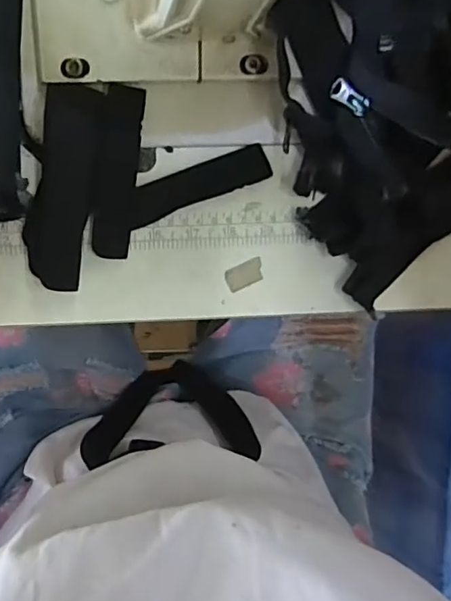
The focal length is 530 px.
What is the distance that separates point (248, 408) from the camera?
49.9 cm

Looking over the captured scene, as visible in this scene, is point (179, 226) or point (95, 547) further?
point (179, 226)

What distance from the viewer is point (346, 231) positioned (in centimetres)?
37.1

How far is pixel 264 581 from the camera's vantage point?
0.806 feet

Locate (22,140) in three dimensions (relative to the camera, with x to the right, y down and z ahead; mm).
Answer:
(-137, -107, 347)

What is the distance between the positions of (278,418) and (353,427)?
0.097 meters

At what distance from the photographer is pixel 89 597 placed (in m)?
0.221

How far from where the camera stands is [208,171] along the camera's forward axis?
1.203 feet

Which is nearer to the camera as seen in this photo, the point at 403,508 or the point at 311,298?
the point at 311,298

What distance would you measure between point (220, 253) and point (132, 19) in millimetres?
155

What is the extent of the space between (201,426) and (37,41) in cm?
32.7

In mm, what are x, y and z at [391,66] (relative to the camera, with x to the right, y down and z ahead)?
(97, -141, 353)

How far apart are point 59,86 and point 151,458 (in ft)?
0.813

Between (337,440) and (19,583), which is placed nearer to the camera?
(19,583)

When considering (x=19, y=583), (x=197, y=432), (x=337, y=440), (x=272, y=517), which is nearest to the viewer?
(x=19, y=583)

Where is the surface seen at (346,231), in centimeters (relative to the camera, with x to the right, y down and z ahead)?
(7.6, -4.4, 37.1)

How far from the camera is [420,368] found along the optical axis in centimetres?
72.3

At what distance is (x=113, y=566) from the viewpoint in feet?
0.780

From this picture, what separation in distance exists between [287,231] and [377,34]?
12.8 cm

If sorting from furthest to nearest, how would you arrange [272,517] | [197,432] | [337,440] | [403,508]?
[403,508] → [337,440] → [197,432] → [272,517]

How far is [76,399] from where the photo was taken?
0.521m

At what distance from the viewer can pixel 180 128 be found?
36.4 centimetres

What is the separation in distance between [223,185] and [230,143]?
0.029 metres
